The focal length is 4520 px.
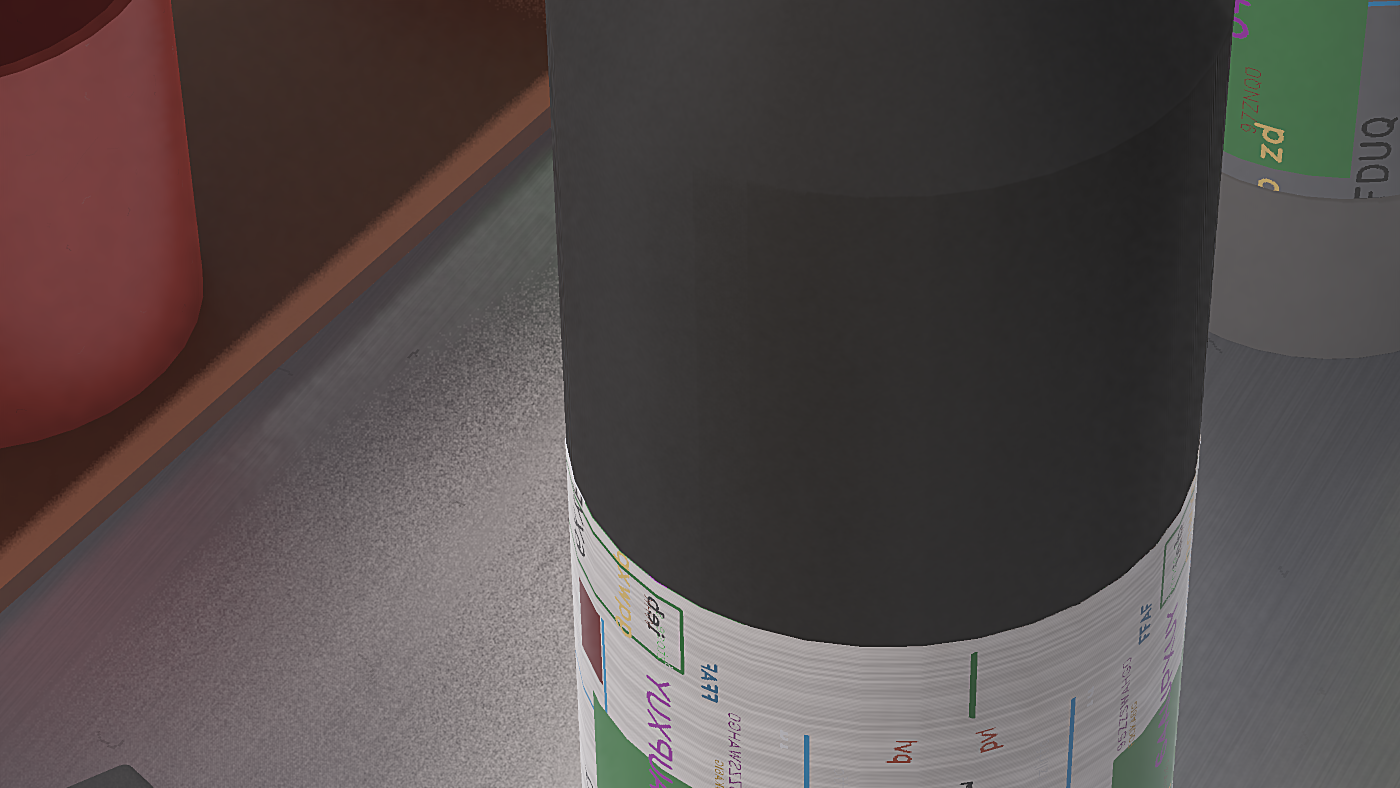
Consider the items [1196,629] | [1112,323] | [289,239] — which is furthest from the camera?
[289,239]

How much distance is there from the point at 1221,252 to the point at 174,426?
0.660 ft

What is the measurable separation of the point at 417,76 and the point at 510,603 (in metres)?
0.150

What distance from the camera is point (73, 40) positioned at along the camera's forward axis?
2.623 feet

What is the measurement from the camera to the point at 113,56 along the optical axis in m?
0.808

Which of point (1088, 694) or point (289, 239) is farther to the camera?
point (289, 239)

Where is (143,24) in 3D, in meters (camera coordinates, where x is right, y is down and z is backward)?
(-0.100, -0.067, -0.815)

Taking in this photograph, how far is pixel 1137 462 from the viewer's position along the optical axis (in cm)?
59.3

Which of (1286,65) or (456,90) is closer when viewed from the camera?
(1286,65)

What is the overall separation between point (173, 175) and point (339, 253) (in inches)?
2.07

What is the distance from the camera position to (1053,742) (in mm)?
617

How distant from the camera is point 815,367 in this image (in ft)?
1.850

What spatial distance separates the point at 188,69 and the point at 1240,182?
0.225m

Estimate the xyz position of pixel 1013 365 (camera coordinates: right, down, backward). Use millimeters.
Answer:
(39, -4, -565)

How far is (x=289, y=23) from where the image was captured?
94.3 centimetres

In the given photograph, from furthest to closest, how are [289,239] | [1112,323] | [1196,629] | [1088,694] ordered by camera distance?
[289,239] > [1196,629] > [1088,694] > [1112,323]

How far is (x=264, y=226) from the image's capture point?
2.933ft

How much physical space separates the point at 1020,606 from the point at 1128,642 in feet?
0.088

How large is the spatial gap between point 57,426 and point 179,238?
0.042 m

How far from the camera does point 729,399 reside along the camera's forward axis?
0.573 m

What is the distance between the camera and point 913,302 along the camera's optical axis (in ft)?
1.821

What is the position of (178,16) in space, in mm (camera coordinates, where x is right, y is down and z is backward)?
(-109, -79, -945)
